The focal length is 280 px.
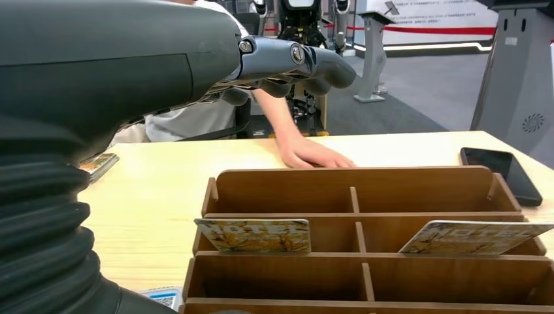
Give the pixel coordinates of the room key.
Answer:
(253, 235)

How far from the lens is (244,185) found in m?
0.20

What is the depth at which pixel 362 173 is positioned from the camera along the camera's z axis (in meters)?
0.18

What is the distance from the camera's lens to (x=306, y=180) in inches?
7.47

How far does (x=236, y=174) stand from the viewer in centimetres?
19.3
